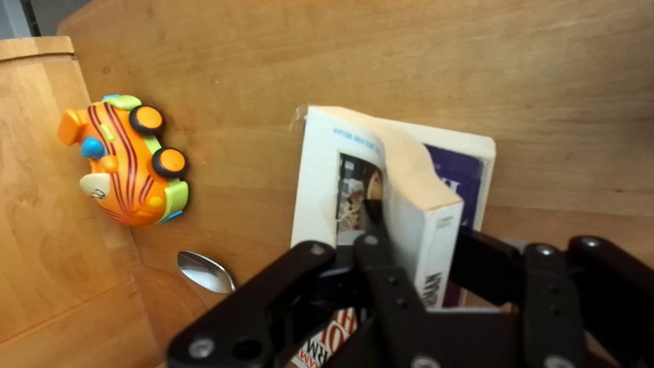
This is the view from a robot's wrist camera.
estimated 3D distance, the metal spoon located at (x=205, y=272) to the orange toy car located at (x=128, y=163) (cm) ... 12
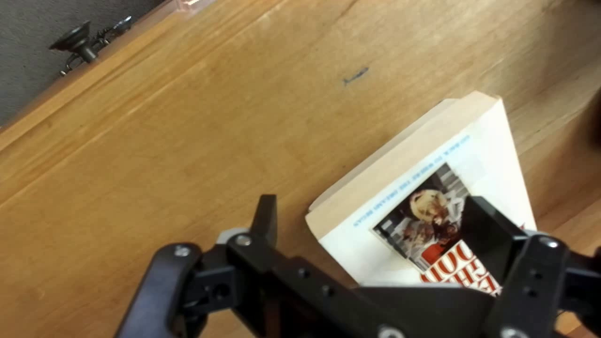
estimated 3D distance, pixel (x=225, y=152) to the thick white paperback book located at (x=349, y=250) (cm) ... 8
